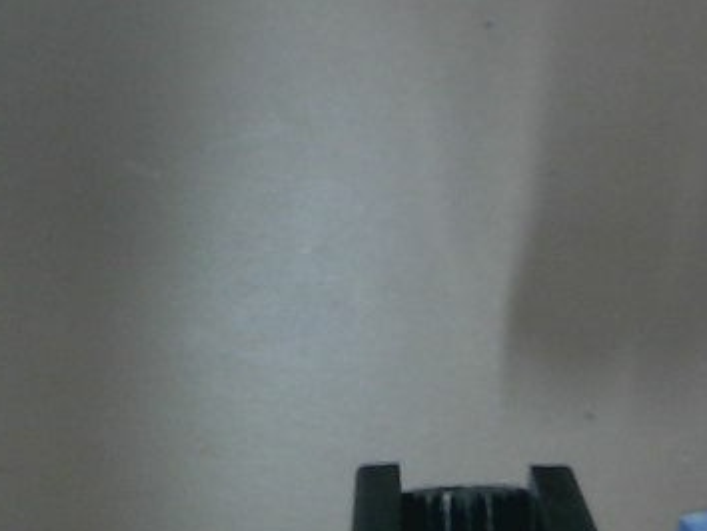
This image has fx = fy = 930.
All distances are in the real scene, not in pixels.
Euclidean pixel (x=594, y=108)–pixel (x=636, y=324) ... 45 mm
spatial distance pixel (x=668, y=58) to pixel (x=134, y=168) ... 113 mm
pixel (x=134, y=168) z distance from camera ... 202 mm
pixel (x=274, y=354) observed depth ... 208 mm
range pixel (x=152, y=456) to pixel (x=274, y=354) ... 41 mm
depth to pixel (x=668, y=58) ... 173 mm
